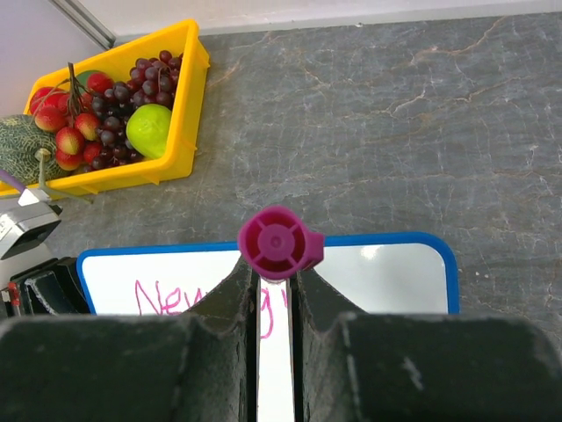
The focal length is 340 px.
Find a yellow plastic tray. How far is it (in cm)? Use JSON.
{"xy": [180, 37], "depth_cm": 52.2}
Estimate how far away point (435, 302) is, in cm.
19.9
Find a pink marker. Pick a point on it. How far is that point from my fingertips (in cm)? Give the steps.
Where the fingertips would meet: pixel (274, 253), depth ~ 14.9 cm
Pink marker: pixel (277, 245), depth ~ 8.2 cm
Forward = object depth - fingertip depth = 8.2 - 14.9 = -6.7 cm
Right of the fingertips ~ 0.2 cm
Down from the fingertips ~ -1.0 cm
Total distance = sqrt(forward**2 + right**2 + down**2) = sqrt((-6.7)**2 + 0.2**2 + (-1.0)**2) = 6.8 cm
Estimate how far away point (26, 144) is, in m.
0.51
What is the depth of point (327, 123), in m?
0.42
